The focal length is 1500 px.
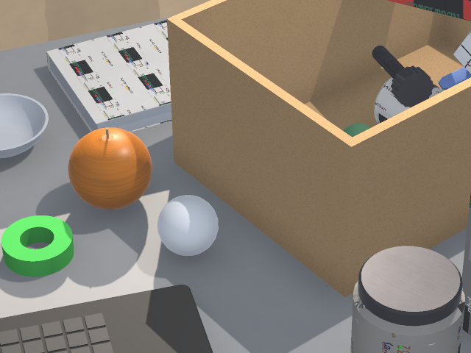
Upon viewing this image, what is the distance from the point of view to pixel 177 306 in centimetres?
133.1

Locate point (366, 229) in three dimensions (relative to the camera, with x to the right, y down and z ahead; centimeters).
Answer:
(11.5, 4.6, 132.2)

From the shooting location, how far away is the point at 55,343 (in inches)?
50.95

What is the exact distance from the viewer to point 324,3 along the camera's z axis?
5.018ft

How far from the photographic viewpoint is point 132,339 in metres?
1.30

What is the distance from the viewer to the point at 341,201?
1296 mm

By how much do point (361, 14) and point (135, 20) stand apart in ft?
1.46

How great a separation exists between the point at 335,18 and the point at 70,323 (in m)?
0.45

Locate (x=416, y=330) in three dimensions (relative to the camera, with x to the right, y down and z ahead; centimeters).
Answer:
(14.0, 11.9, 115.9)

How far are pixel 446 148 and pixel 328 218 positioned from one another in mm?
124

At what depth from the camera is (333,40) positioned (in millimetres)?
1567

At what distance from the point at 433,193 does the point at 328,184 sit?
0.12m

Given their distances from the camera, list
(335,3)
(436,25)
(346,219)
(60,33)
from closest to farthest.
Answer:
(346,219), (335,3), (436,25), (60,33)

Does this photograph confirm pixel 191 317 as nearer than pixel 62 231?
Yes

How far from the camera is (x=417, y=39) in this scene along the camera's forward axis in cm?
165.8

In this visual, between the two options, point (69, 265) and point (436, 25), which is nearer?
point (69, 265)

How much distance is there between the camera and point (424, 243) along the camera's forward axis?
1.40 m

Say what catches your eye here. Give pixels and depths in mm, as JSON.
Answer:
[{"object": "bolt", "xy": [404, 80], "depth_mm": 1453}]
